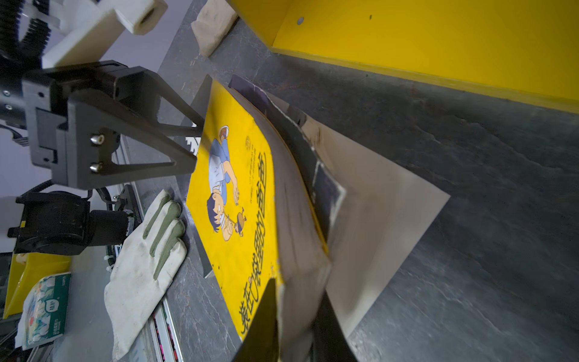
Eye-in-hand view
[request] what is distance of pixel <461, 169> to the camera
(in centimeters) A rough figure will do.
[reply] I'd estimate 15 cm.
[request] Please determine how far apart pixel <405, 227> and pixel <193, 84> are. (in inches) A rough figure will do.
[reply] They're about 17 in apart.
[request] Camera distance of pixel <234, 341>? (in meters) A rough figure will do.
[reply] Estimated at 0.23 m.
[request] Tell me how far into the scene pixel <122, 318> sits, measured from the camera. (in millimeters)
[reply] Somewhere near 359 mm.
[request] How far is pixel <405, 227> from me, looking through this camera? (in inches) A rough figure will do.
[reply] It's roughly 6 in from the lens.
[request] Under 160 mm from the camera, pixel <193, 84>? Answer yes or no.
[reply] No
